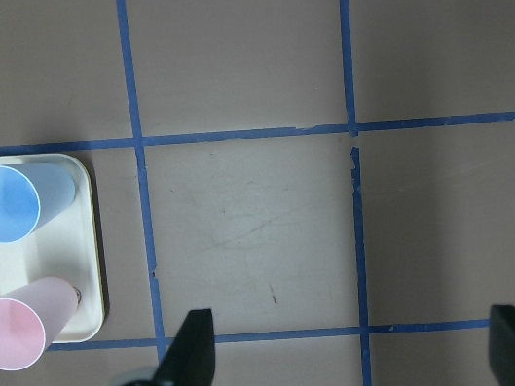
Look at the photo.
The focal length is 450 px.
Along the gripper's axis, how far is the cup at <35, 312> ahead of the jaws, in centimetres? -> The along-axis distance from the fingertips to the cup at <35, 312> works out to 27cm.
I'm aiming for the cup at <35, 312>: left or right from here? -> To grasp the cup at <35, 312>, the jaws have to slide left.
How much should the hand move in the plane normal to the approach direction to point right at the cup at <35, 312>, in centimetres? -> In the tool frame, pointing the fingers straight at the cup at <35, 312> calls for a shift of 29cm to the left and 13cm down.
